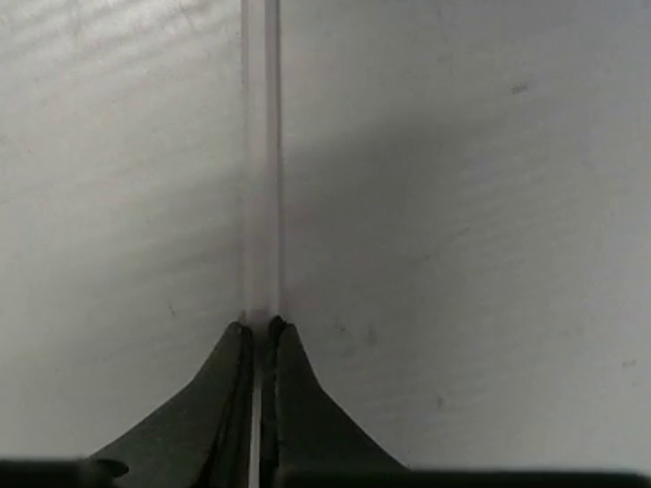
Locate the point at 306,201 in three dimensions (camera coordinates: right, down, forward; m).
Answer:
(-0.004, -0.008, 0.135)

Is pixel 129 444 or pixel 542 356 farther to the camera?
pixel 542 356

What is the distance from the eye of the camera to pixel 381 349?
14.7 cm

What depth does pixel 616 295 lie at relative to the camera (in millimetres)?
143

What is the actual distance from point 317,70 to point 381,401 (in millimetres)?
71

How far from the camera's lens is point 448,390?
15.1cm

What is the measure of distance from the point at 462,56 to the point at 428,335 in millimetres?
56

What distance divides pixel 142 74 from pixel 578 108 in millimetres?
79

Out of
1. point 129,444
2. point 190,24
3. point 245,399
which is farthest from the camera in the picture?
point 190,24

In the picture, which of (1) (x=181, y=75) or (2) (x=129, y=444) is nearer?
(2) (x=129, y=444)

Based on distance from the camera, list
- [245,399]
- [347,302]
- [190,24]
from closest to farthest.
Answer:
[245,399] < [190,24] < [347,302]

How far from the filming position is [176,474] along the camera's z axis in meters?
0.070

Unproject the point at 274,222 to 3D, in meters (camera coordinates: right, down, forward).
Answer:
(-0.010, -0.004, 0.136)

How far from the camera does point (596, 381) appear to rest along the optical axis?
150mm

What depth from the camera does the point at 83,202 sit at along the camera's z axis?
0.441 feet

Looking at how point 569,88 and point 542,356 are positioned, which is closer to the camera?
point 569,88

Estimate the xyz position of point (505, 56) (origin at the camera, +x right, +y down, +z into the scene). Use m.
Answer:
(0.032, -0.033, 0.125)

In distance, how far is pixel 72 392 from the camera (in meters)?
0.150

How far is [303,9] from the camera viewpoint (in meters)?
0.122

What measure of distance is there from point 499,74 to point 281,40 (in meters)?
0.039

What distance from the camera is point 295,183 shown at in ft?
0.439

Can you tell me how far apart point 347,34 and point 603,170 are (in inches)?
2.13
